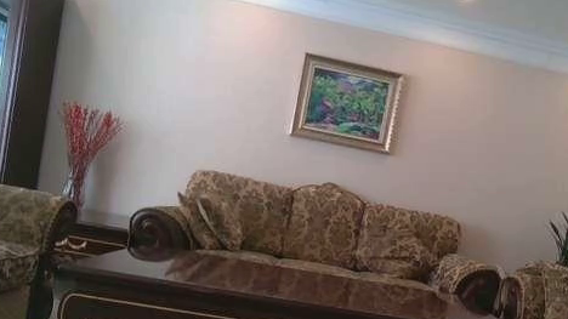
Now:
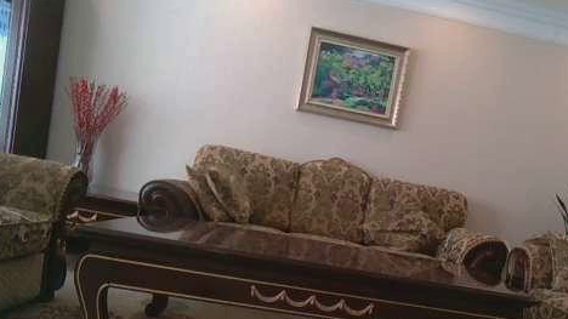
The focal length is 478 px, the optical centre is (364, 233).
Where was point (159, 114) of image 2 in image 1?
[152, 139]
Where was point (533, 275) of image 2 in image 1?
[525, 306]
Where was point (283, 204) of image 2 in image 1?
[275, 230]
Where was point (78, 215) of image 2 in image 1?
[67, 242]
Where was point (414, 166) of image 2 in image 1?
[407, 191]
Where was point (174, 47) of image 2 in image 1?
[168, 73]
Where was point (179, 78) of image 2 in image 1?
[172, 103]
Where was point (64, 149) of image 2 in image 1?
[56, 174]
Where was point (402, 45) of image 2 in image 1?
[395, 71]
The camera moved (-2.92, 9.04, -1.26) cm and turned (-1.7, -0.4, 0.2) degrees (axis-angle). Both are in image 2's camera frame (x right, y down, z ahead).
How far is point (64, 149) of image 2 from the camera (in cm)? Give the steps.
Match in image 1: (56, 174)
Lens distortion: small
Corrected for the turn = (56, 174) rotated by (1.7, 0.4, -0.2) degrees = (59, 161)
Parallax in y = 161 − 149 = 12 px
Pixels from centre = 161 − 233 = -72 px
Depth = (focal length × move down − pixels from centre × move ahead) ÷ parallax = (478 × 9.04 − (-72) × (-1.26)) ÷ 12 = (4321.12 − 90.72) ÷ 12 = 4230.4 ÷ 12 = 352.5 cm
